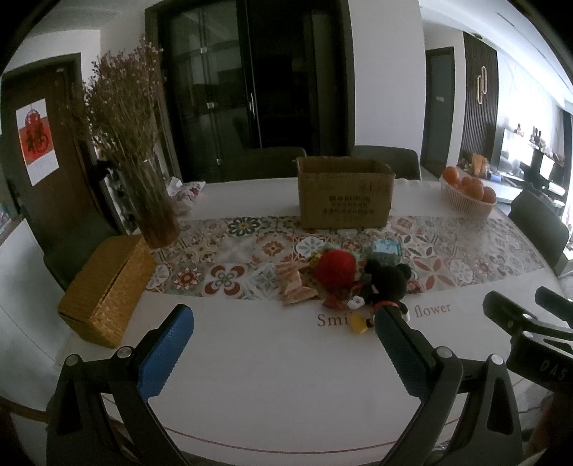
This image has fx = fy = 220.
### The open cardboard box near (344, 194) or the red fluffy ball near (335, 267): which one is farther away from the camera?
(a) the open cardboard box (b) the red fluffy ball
(a)

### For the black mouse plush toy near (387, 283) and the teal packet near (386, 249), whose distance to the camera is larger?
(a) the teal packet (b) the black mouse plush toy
(a)

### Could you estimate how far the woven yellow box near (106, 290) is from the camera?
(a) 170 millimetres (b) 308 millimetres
(b)

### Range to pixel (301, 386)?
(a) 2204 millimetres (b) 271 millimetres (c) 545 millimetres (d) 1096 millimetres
(b)

